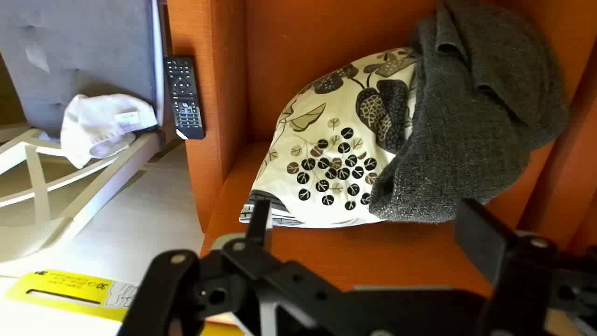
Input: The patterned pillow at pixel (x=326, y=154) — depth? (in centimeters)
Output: 56.4 centimeters
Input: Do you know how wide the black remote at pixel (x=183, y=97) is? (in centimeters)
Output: 5.5 centimeters
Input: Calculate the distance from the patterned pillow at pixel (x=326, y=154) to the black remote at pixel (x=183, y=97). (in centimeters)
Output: 29.9 centimeters
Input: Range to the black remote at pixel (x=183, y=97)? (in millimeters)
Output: 645 millimeters
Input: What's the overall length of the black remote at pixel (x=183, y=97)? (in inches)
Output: 6.2 inches
